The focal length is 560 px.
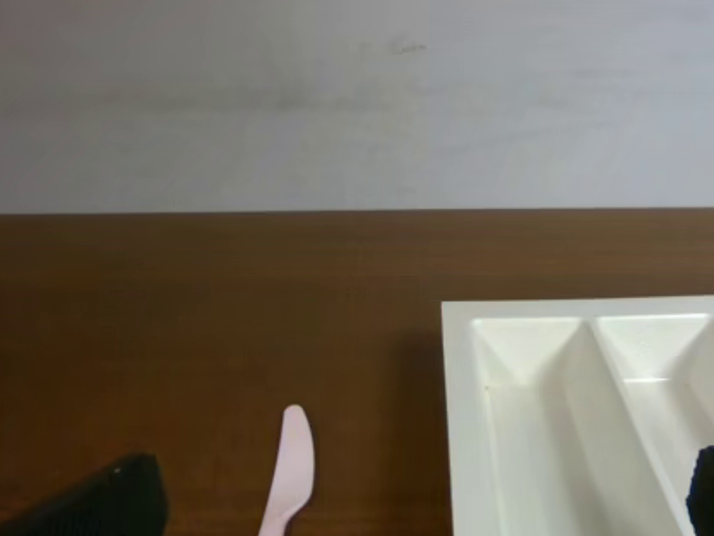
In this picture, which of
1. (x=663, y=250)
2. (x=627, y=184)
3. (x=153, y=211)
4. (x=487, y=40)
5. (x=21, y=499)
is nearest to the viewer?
(x=21, y=499)

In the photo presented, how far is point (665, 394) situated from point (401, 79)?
0.38 metres

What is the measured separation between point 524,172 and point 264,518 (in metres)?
0.44

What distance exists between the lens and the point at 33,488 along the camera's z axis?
32.2 centimetres

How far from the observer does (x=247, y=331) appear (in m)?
0.44

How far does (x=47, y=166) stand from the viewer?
652 millimetres

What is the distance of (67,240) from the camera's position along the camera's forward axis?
61.6 centimetres

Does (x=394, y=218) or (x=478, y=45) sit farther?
(x=394, y=218)

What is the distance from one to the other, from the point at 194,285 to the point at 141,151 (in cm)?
20.2

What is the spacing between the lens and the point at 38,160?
64.9 centimetres

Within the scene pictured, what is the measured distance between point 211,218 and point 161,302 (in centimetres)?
17.4

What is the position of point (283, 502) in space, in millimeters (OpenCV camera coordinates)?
(-37, 121, 290)

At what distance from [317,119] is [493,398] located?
0.36 metres

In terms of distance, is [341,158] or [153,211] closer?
[341,158]

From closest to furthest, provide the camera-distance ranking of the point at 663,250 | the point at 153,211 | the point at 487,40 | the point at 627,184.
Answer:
the point at 663,250, the point at 487,40, the point at 627,184, the point at 153,211

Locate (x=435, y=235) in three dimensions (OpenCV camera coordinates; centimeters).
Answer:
(8.1, -3.3, 55.7)

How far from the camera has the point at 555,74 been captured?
53.2 cm

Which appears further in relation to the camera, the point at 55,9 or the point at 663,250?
the point at 55,9

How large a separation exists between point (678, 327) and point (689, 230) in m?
0.25

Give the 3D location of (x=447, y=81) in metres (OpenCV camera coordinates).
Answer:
(0.091, -0.186, 0.550)

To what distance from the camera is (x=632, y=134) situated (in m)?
0.55

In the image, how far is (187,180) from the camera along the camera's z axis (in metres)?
0.64

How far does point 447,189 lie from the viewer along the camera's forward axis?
0.60m
